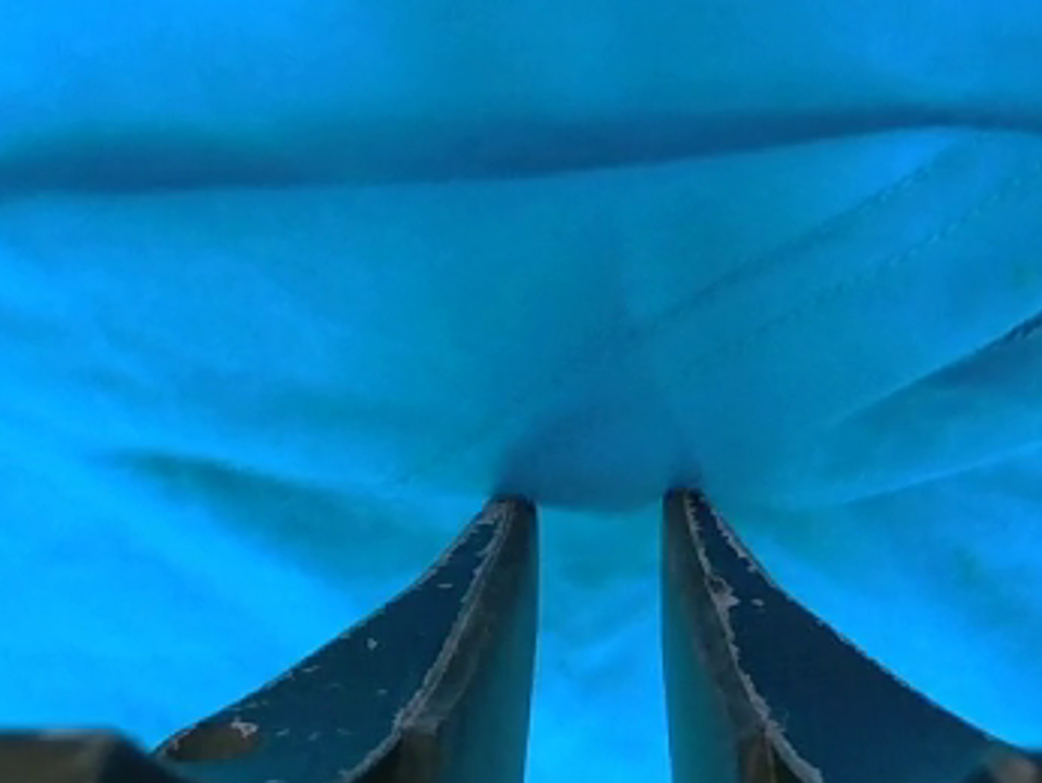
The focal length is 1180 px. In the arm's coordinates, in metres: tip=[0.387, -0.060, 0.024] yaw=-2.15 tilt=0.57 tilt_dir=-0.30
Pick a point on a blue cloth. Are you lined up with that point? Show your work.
Blue cloth: pixel (950, 94)
Going straight down, the gripper lands at: (606, 489)
Offset right in the picture ~ 0.038 m
Offset up in the picture ~ 0.053 m
Picture right, in the arm's axes = (cos(yaw), sin(yaw)) = (cos(-2.15), sin(-2.15)) = (-0.547, -0.837)
Picture up, in the arm's axes = (-sin(yaw), cos(yaw)) = (0.837, -0.547)
Move = offset right * picture right + offset up * picture up = 0.038 * (-0.547, -0.837) + 0.053 * (0.837, -0.547) = (0.024, -0.061) m
New position = tip + move = (0.387, -0.060) + (0.024, -0.061) = (0.411, -0.121) m
Distance to move = sqrt(0.024**2 + (-0.061)**2) = 0.066 m
Lined up (within 0.02 m)? 0.066 >= 0.02, so no
